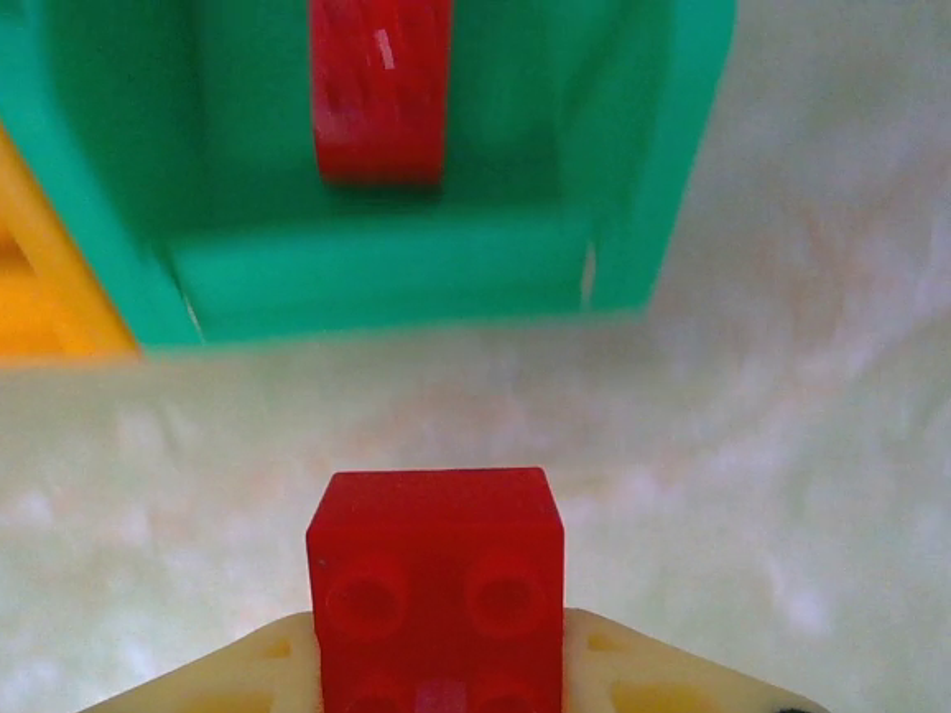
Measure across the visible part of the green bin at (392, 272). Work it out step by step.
Real size ≈ 12.5 cm
Edges: (10, 176), (690, 176)
Size in pixels = 690 − 10 = 680 px
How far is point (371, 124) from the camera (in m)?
0.15
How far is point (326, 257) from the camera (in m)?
0.14
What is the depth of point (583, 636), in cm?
8.1
